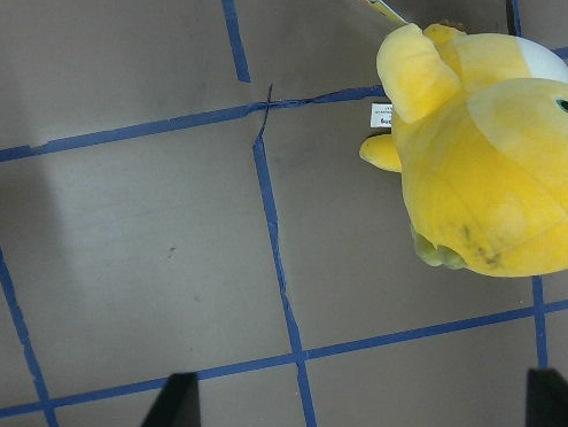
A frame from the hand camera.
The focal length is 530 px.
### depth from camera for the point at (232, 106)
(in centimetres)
45.1 cm

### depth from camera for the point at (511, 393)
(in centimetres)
52.1 cm

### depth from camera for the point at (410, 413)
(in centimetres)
52.6 cm

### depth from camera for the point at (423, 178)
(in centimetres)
28.2 cm

